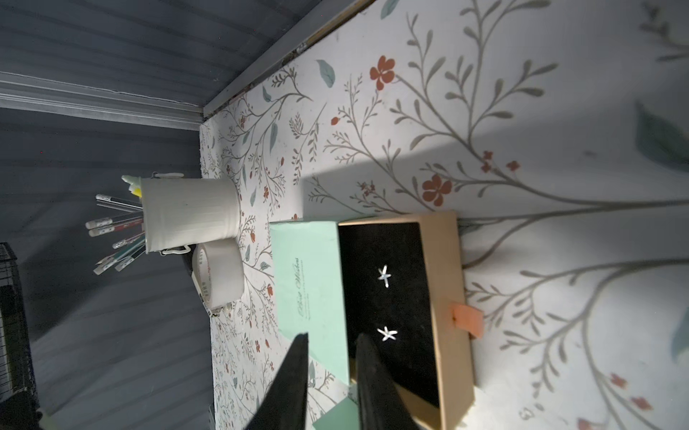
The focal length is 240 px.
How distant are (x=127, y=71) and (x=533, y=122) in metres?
0.511

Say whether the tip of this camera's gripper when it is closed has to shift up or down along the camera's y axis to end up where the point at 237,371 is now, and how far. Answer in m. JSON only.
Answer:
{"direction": "down", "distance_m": 0.221}

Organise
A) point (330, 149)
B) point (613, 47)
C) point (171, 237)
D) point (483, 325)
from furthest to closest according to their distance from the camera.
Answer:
1. point (171, 237)
2. point (330, 149)
3. point (483, 325)
4. point (613, 47)

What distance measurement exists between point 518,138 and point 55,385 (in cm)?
81.8

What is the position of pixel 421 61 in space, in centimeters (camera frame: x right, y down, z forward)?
(4.6, -7.4, 12.8)

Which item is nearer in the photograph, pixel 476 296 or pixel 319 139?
pixel 476 296

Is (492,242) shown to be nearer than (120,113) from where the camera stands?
Yes

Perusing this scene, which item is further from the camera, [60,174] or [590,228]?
[60,174]

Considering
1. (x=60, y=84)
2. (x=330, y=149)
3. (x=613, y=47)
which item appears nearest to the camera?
(x=613, y=47)

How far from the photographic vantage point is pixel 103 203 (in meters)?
0.337

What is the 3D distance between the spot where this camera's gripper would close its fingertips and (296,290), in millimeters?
87

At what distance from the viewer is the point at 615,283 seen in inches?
3.19

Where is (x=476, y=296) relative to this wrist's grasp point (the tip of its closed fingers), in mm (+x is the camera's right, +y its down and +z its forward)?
(68, -12, 20)

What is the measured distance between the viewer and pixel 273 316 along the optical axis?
297 mm

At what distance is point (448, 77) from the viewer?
0.386 feet

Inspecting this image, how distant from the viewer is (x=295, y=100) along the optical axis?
22.4 cm

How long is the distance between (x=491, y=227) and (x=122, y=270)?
2.237 feet

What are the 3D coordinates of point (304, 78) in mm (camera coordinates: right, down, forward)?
(-25, -108, 210)

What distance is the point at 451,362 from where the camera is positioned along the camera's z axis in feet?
0.347

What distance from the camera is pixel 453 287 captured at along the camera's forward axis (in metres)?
0.111

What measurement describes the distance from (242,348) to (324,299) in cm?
33.1

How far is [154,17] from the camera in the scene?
24.2 centimetres

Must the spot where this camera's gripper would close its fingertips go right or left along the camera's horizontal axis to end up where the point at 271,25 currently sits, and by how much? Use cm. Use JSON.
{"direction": "left", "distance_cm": 6.7}

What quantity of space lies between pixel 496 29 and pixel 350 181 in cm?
10.7

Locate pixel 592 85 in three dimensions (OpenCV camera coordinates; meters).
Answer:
(0.088, -0.040, 0.082)

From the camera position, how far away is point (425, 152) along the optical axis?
130 millimetres

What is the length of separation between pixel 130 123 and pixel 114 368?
50.3cm
